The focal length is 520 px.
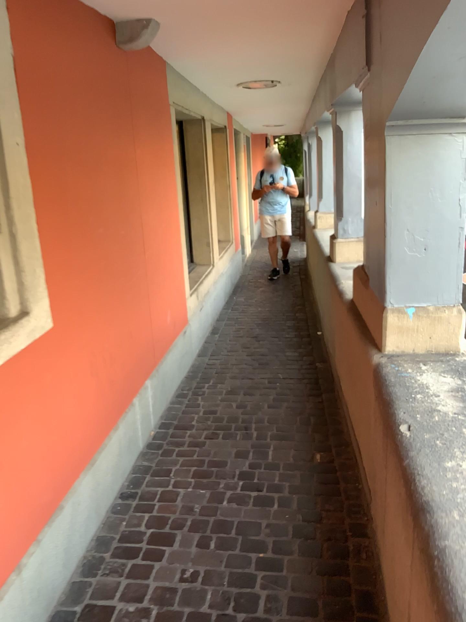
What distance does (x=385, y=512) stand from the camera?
61.9 inches

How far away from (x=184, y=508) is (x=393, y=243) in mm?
1414

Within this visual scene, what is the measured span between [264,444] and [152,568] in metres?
0.98

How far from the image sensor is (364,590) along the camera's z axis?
70.6 inches

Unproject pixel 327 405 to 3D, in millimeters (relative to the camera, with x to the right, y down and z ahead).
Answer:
(569, 586, 3168)

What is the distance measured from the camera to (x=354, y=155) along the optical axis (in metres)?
3.64

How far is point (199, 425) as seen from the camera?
9.85 feet

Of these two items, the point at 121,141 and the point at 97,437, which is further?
the point at 121,141

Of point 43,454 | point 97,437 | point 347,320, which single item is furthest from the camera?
point 347,320

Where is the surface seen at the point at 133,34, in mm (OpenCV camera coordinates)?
(-482, -1319, 2502)

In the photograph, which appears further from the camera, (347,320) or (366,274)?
(347,320)

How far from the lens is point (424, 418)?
1.56 metres

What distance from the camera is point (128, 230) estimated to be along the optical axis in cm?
267

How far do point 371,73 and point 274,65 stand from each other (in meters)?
2.11

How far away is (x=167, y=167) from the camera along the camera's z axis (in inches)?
130

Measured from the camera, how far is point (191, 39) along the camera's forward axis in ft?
9.50

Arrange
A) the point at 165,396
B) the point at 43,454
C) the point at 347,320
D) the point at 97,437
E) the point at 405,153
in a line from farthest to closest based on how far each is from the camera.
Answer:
the point at 165,396, the point at 347,320, the point at 97,437, the point at 405,153, the point at 43,454

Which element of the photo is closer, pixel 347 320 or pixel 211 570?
pixel 211 570

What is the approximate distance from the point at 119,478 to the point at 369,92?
1.99 meters

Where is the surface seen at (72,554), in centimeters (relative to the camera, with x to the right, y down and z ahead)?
(-60, 91, 195)

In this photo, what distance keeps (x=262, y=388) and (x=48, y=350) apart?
187cm

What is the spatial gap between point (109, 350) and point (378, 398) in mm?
1244

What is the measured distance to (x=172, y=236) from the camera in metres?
3.55
